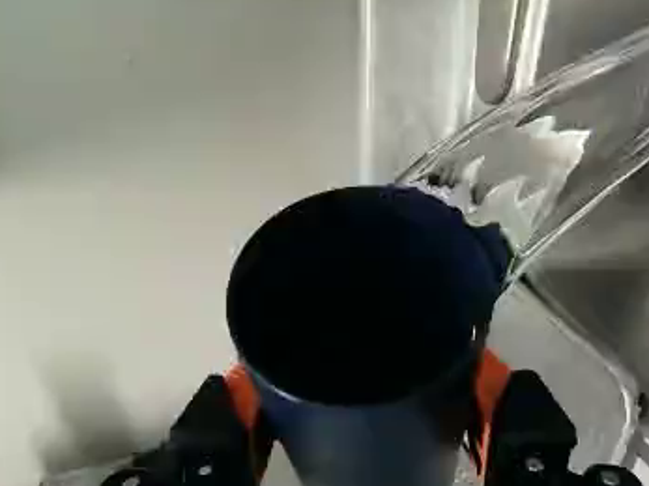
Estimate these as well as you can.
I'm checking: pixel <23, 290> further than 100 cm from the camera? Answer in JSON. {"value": false}
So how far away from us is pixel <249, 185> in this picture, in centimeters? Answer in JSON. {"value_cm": 49.9}
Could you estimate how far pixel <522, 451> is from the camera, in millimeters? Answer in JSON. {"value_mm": 115}
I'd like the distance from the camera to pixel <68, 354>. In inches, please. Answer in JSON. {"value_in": 21.2}
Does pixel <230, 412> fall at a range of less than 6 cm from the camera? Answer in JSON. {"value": false}
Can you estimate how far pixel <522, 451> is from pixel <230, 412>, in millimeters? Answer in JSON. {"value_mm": 86}
